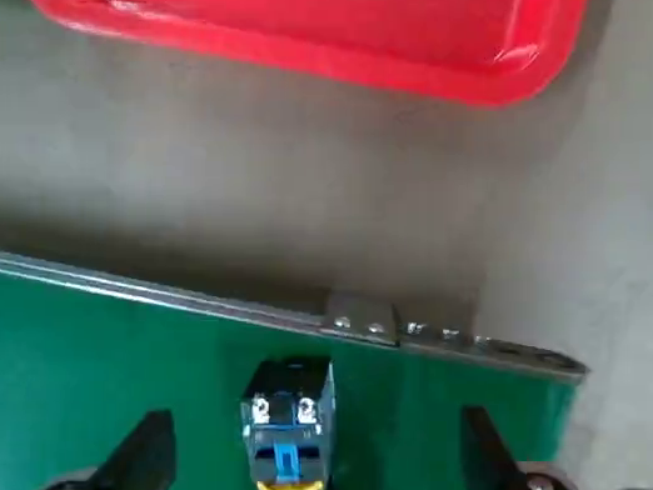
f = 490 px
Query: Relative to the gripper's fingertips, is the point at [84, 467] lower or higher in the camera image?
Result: Lower
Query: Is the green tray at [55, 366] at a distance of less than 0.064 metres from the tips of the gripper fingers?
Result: No
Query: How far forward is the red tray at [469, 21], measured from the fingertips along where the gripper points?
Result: ~0.106 metres
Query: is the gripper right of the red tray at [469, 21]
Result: No
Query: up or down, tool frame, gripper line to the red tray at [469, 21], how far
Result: 0.155 metres up
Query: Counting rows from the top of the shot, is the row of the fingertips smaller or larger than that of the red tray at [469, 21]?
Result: Larger
